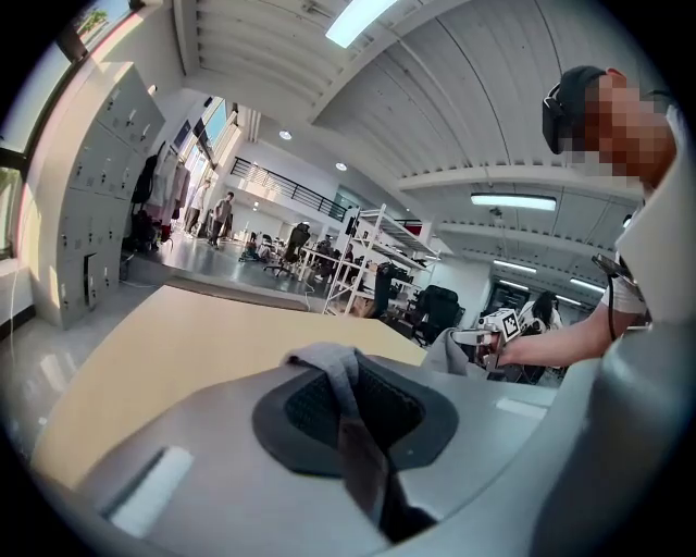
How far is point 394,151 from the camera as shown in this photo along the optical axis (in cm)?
214.6

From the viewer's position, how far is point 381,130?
1775 mm

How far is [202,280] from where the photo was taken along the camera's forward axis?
5.971 ft

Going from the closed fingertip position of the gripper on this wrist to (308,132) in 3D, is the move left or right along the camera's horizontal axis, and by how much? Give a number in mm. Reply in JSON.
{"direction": "left", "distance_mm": 523}

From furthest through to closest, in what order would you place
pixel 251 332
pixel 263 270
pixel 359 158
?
pixel 263 270 > pixel 359 158 > pixel 251 332

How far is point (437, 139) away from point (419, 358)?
96.28 inches

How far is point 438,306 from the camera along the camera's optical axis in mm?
2287

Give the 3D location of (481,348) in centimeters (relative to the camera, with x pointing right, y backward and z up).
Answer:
(34.1, -32.2, -18.5)

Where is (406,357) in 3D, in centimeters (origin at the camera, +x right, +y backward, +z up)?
(22.6, -55.1, -30.6)

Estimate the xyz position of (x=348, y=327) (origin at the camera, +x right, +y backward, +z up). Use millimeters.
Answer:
(14, -667, -222)

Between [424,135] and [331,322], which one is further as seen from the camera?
[424,135]

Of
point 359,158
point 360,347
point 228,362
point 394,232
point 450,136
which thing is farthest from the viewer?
point 394,232

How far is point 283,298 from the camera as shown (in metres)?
2.479

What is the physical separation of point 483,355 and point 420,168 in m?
2.932

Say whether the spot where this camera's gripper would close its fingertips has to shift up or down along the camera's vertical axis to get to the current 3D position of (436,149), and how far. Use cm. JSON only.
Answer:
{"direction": "up", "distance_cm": 177.1}

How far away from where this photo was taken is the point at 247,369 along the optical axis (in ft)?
0.862

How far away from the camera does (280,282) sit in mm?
2951

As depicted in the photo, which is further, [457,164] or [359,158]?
[359,158]

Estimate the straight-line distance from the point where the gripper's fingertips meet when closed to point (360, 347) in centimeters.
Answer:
46.1

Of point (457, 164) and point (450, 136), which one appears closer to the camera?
point (450, 136)

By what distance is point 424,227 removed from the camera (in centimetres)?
374.5

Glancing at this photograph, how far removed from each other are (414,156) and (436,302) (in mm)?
2283

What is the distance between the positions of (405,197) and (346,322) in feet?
10.385

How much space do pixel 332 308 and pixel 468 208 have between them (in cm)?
329.8

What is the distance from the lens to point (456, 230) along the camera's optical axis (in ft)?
11.580

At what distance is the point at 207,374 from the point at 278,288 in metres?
2.496

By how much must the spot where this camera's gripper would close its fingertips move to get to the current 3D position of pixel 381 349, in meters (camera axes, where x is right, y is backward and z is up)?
(0.122, -0.447, -0.217)
